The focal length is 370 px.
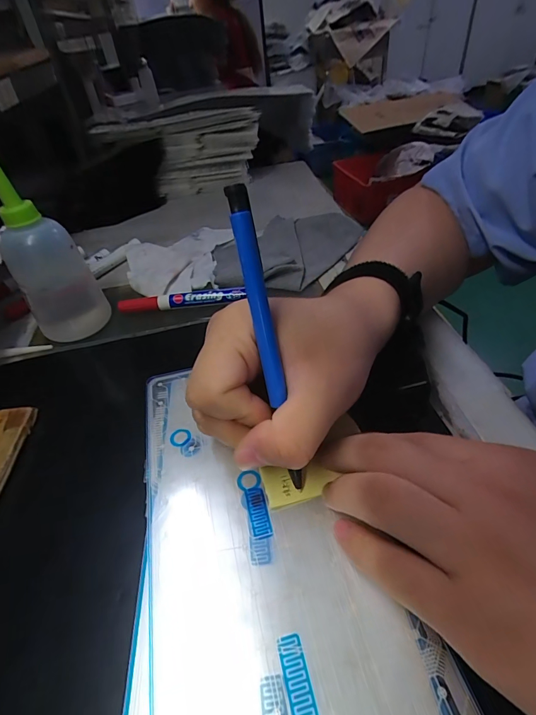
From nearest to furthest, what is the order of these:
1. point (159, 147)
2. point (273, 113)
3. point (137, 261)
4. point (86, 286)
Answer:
point (86, 286) < point (137, 261) < point (159, 147) < point (273, 113)

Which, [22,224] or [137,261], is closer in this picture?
[22,224]

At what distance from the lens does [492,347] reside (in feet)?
1.90

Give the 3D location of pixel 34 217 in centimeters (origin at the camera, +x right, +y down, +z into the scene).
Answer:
(-19.3, -11.5, 30.1)

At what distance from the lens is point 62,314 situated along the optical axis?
35.8 cm

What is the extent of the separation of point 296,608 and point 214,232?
0.46 meters

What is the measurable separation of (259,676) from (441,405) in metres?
0.20

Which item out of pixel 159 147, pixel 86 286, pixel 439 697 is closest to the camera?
pixel 439 697

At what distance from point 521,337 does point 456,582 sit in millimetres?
571

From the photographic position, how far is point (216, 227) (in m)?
0.53

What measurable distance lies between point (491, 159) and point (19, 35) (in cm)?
69.6

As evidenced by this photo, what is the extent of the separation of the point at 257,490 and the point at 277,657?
6.6 cm

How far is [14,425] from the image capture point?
0.880 feet

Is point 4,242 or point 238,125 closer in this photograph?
point 4,242

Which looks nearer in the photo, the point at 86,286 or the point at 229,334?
the point at 229,334

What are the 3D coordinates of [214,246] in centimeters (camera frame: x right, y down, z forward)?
(-6.9, -14.3, 47.1)

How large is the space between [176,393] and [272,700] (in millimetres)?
159

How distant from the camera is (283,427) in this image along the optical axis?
0.15 meters

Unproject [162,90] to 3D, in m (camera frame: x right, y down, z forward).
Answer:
(-0.508, -1.284, 1.756)

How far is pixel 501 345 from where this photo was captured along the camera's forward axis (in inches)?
22.61

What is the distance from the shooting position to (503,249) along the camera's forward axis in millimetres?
293

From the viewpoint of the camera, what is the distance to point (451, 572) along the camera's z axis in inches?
4.68

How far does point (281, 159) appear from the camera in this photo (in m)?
0.76
